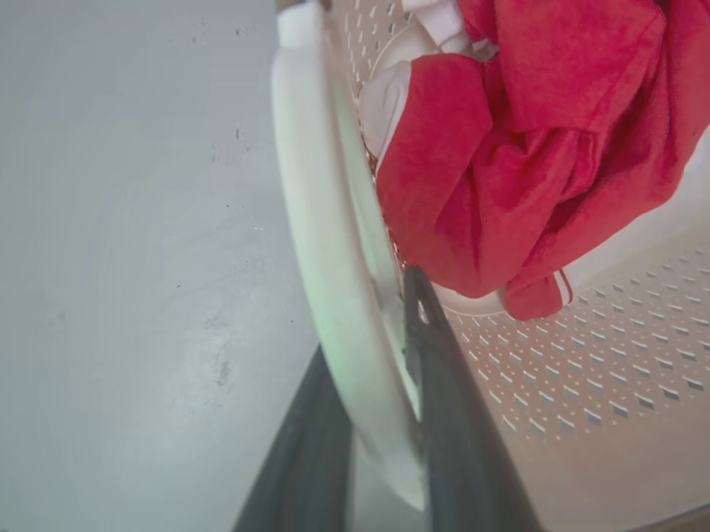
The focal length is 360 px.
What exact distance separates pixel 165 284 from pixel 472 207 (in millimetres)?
211

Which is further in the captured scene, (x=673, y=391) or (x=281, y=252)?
(x=281, y=252)

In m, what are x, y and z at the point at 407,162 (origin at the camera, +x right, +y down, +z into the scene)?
(0.026, -0.052, 0.179)

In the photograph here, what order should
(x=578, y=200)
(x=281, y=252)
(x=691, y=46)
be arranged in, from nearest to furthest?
(x=691, y=46)
(x=578, y=200)
(x=281, y=252)

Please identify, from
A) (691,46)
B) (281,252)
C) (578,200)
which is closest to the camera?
(691,46)

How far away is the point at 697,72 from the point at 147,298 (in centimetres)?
33.9

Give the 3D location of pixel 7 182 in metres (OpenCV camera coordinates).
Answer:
(-0.221, -0.053, 0.245)

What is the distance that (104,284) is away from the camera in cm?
26.4

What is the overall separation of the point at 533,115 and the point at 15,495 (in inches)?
19.16

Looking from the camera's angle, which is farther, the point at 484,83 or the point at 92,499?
the point at 92,499

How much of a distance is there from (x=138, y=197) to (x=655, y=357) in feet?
1.07

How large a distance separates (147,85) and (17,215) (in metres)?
0.12

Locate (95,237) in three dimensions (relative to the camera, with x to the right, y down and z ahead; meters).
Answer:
(-0.170, -0.019, 0.254)

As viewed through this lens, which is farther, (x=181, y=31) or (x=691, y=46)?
(x=181, y=31)

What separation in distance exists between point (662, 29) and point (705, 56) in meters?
0.03

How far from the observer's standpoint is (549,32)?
0.14 metres

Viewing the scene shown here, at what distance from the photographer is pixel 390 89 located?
178 millimetres

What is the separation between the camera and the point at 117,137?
0.23 m

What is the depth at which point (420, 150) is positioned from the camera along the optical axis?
7.00 inches

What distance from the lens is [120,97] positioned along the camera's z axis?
0.742 ft

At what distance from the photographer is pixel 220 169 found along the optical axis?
9.38 inches

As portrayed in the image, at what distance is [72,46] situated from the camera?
0.716 feet

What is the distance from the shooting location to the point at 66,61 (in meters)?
0.22
